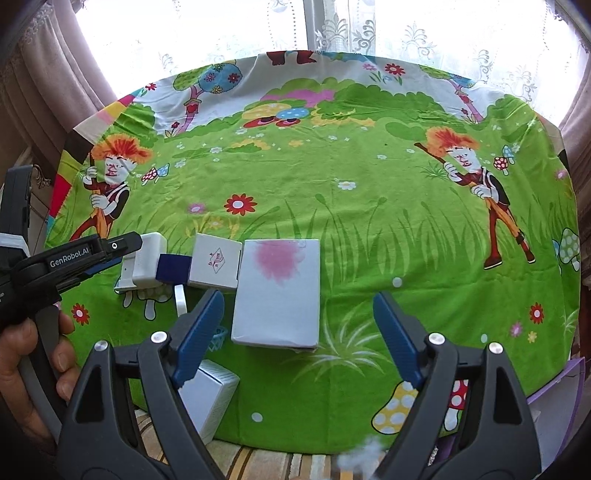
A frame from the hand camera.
Can you tell how far point column 328, row 71 is from the camera? A rough figure will do. Answer: 389 millimetres
What's the distance from my viewpoint to point column 249, row 282? A rough figure will do. Answer: 174 millimetres
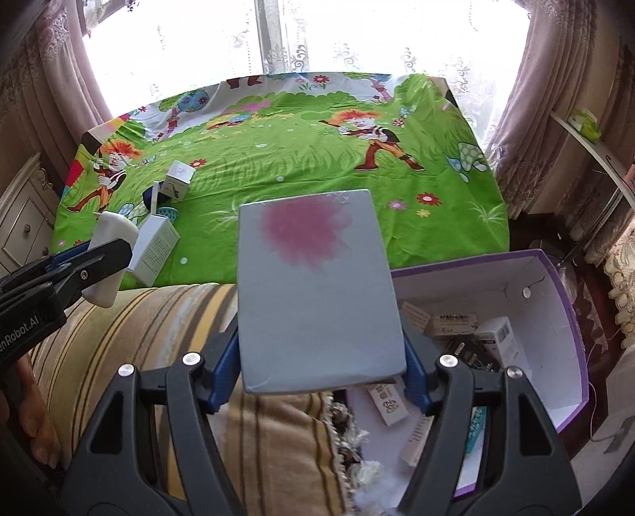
Can you tell how far point column 265, row 214 is from the camera? A rough figure will do. Answer: 111 millimetres
What's the distance from my viewpoint to point column 246, row 191? A rough figure will do. Answer: 337 millimetres
